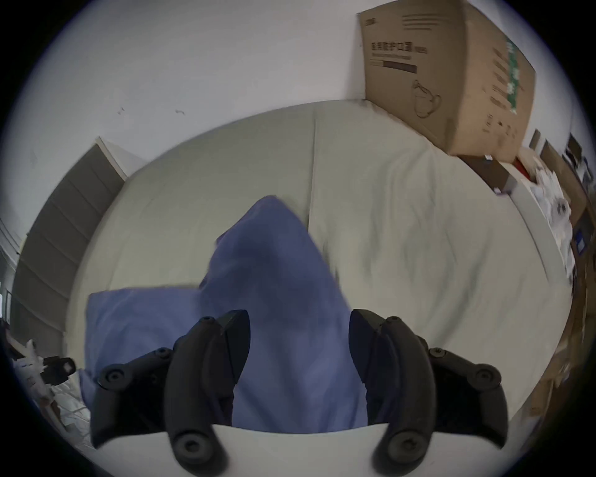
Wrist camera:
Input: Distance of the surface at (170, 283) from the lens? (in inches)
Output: Roughly 9.3 in from the viewpoint.
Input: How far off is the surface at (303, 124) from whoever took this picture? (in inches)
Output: Maybe 19.3 in.
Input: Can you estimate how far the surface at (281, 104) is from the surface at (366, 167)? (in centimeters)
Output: I'd say 64.7 cm.
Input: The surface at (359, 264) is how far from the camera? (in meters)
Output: Its depth is about 0.208 m.
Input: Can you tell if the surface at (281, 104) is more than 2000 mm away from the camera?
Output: No
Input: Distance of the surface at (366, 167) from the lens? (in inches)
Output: Estimated at 12.4 in.
